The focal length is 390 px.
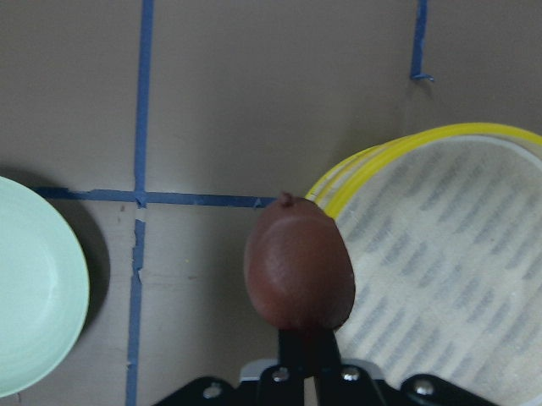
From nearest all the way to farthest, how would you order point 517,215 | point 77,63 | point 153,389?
point 517,215
point 77,63
point 153,389

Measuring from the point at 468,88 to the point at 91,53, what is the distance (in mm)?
346

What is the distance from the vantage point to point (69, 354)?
1.210 ft

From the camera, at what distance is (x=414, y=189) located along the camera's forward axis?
0.921 feet

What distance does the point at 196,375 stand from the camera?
0.38 meters

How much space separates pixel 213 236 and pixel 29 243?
0.17 meters

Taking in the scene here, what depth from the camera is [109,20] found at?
0.35 metres

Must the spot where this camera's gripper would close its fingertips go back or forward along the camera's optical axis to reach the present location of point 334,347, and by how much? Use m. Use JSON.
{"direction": "back", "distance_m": 0.025}

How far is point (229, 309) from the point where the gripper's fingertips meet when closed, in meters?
0.23

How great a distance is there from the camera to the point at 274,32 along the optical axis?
1.164 feet

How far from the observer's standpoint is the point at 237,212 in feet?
1.20

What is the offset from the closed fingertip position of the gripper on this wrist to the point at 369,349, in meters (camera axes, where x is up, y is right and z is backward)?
(-0.049, 0.058, -0.127)

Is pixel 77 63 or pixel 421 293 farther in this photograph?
pixel 77 63

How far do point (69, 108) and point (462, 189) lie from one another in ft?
1.10

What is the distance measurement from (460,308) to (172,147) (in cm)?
27.2

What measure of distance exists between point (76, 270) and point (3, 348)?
107mm

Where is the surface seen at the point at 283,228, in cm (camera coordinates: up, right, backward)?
(-1.0, 0.4, -16.8)

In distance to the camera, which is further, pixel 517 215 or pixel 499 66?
pixel 499 66

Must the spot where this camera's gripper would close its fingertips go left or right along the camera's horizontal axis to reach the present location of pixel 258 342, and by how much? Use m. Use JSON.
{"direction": "left", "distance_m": 0.026}

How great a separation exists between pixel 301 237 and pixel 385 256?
141 mm

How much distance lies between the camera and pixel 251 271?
0.562ft

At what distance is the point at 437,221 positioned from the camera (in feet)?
0.93

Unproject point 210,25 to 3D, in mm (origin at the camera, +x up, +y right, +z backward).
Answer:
(160, -56, -351)

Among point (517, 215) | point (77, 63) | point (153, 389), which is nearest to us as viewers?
point (517, 215)

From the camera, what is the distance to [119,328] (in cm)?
37.0

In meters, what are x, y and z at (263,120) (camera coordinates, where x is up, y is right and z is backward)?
(0.077, -0.009, -0.361)
